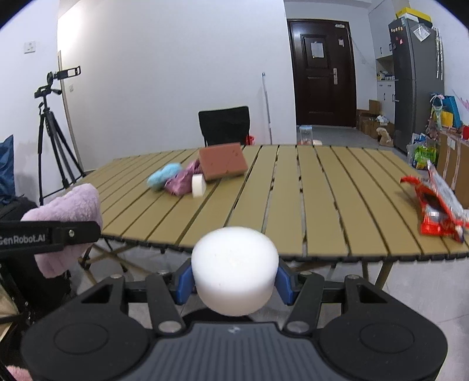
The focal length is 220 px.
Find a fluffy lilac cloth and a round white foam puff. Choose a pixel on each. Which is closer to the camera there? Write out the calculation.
Fluffy lilac cloth: pixel (80, 204), depth ≈ 15.2 cm
Round white foam puff: pixel (235, 261), depth ≈ 11.6 cm
Depths: 11.6 < 15.2
Closer to the camera: round white foam puff
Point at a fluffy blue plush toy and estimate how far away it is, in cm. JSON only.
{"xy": [157, 181], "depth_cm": 46.1}
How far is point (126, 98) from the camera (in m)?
1.891
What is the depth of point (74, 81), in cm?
186.7
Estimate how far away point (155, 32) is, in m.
1.463
